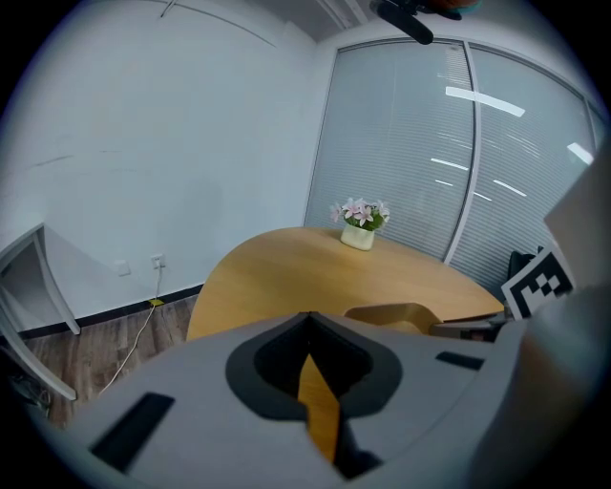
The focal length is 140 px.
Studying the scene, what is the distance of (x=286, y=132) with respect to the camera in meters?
0.91

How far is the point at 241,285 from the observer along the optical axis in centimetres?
21.4

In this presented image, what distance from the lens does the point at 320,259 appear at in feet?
1.20

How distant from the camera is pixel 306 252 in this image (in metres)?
0.39

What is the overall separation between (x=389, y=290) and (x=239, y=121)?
3.739 feet

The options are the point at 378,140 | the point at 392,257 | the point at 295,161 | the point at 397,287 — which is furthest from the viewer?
the point at 295,161

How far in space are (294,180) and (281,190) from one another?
145 mm

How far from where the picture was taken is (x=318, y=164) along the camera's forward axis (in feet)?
3.41

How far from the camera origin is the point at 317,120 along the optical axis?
935mm

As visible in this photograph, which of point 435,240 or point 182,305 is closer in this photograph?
point 435,240

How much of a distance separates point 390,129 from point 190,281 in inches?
65.36

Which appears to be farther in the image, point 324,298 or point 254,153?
point 254,153

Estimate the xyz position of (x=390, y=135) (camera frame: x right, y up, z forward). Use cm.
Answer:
(52.1, 67.6, 68.8)

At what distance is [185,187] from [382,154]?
3.878ft

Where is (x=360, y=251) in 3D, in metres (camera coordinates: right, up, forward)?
(0.188, -0.026, 0.486)

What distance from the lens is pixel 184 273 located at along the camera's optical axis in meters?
0.79

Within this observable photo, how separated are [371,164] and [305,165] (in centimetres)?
51.8

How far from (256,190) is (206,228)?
1.385ft

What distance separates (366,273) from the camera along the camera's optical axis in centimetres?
33.9

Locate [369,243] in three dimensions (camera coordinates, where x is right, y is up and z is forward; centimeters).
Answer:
(23.2, 0.5, 50.2)

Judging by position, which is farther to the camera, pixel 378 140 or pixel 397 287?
pixel 378 140

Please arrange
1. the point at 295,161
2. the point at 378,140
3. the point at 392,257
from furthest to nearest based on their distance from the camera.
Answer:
the point at 295,161, the point at 378,140, the point at 392,257

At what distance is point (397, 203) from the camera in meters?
0.77
